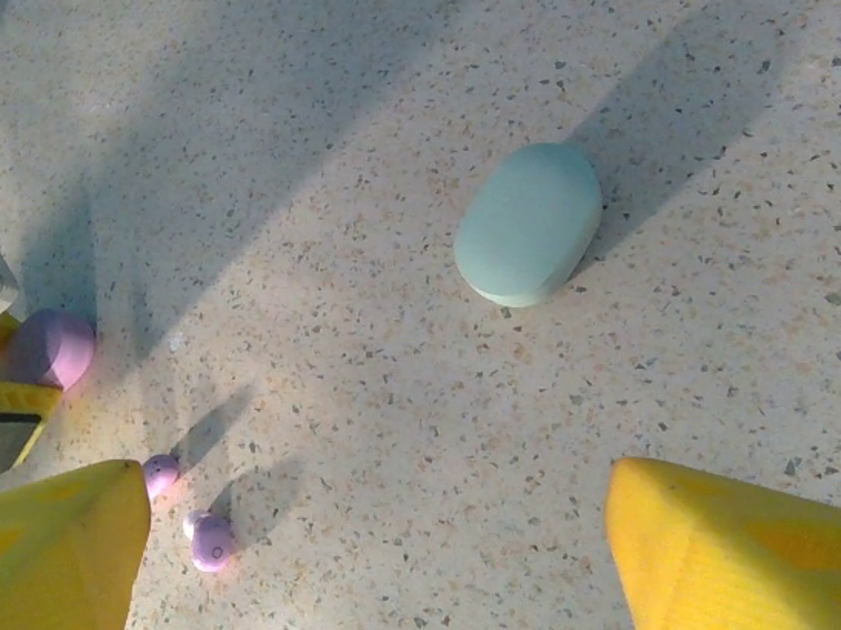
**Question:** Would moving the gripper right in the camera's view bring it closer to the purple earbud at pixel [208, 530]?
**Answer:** no

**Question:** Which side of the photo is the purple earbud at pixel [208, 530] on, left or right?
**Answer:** left

